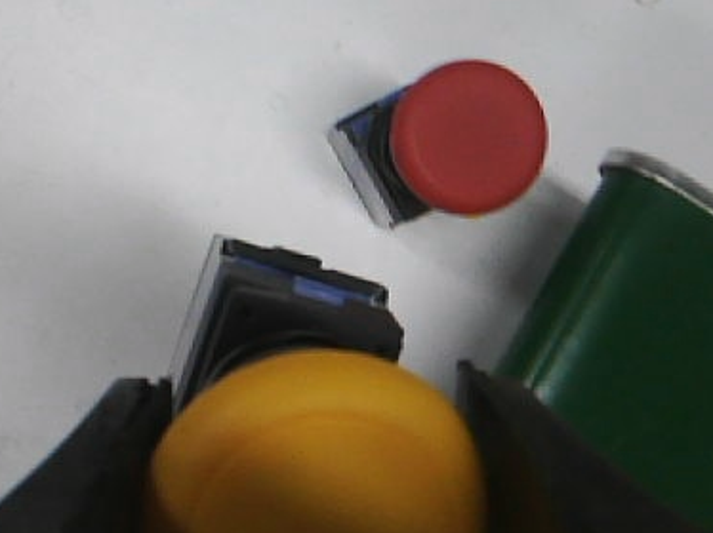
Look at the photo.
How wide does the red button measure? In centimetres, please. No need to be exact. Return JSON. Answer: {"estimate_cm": 4}
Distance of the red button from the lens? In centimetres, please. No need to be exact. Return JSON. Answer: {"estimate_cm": 22}
